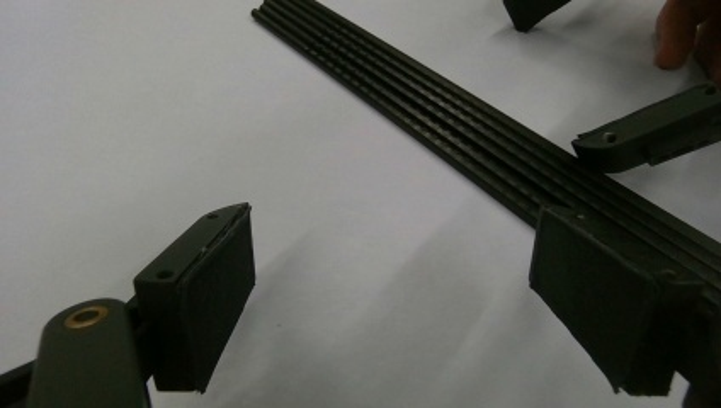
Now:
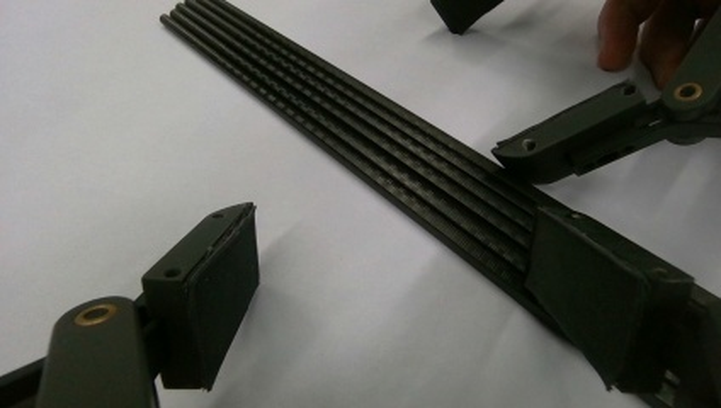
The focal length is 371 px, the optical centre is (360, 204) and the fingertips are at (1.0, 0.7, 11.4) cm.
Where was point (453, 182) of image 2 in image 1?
[531, 169]
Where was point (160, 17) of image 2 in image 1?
[251, 12]
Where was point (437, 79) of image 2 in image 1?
[508, 74]
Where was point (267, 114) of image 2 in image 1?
[345, 99]
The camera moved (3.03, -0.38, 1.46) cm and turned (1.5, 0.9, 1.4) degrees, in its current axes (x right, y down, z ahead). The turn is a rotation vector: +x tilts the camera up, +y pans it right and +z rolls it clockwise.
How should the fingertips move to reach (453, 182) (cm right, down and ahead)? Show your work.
Match in image 1: (531, 169)
Lens distortion: small
Without the rotation = (531, 169) rotated by (-1.5, -0.9, -1.4) degrees = (523, 175)
Disparity in x = 523 − 453 = 70 px
Pixels from centre = 523 − 360 = 163 px
Depth = (focal length × move right − pixels from centre × move ahead) ÷ disparity = (371 × 3.03 − 163 × 1.46) ÷ 70 = (1124.13 − 237.98) ÷ 70 = 886.15 ÷ 70 = 12.7 cm
Right of the camera = (x − centre x) × depth ÷ focal length = (453 − 360) × 12.7 ÷ 371 = 3.2 cm
Down from the camera = (y − centre y) × depth ÷ focal length = (182 − 204) × 12.7 ÷ 371 = -0.8 cm
Offset = (right, down, depth) − fingertips = (3.2, -0.8, 12.7) − (1.0, 0.7, 11.4) = (2.2, -1.5, 1.3) cm
Is that point where the fingertips would close? no
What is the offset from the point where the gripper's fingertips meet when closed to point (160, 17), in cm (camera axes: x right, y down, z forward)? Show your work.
Match in image 1: (251, 12)
Lens distortion: small
Without the rotation = (251, 12) rotated by (-1.5, -0.9, -1.4) degrees = (242, 26)
Disparity in x = 242 − 160 = 82 px
Pixels from centre = 242 − 360 = -118 px
Depth = (focal length × move right − pixels from centre × move ahead) ÷ disparity = (371 × 3.03 − (-118) × 1.46) ÷ 82 = (1124.13 − (-172.28)) ÷ 82 = 1296.41 ÷ 82 = 15.8 cm
Right of the camera ≈ -8.7 cm
Down from the camera ≈ -8.1 cm
Offset = (right, down, depth) − fingertips = (-8.7, -8.1, 15.8) − (1.0, 0.7, 11.4) = (-9.7, -8.8, 4.4) cm
Is that point where the fingertips would close? no
